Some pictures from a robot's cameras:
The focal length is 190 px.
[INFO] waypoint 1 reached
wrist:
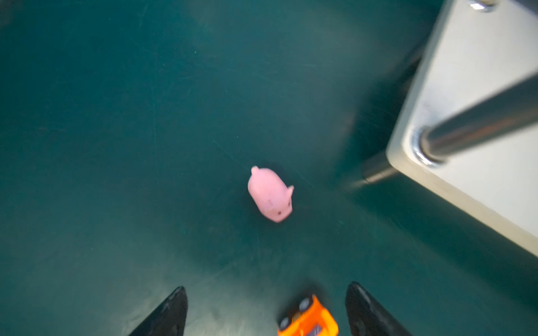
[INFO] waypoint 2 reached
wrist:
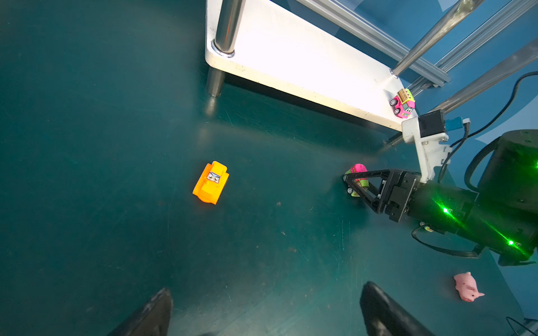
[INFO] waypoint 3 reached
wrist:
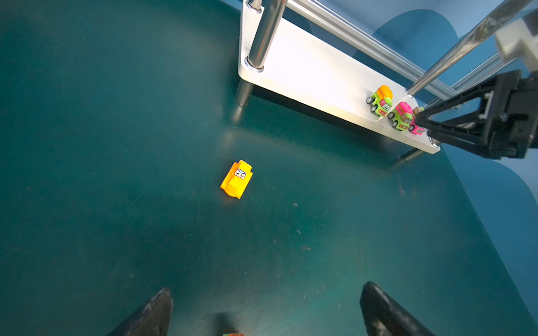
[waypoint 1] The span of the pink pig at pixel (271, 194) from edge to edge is 31 millimeters.
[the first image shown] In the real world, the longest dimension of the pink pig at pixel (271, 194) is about 45 millimeters.
